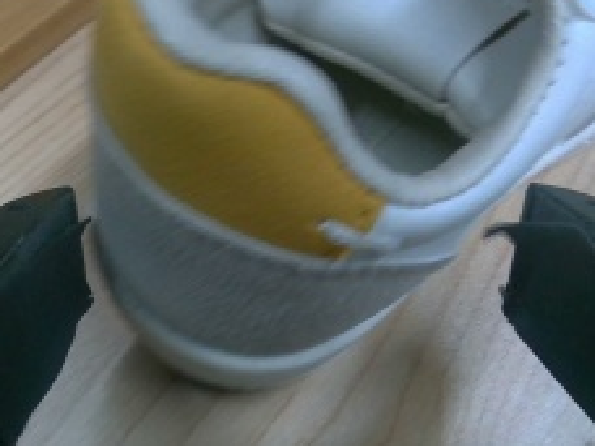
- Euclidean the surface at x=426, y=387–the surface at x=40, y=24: 13 centimetres
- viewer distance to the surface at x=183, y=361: 10 centimetres
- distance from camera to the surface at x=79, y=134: 13 centimetres
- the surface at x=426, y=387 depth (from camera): 12 centimetres
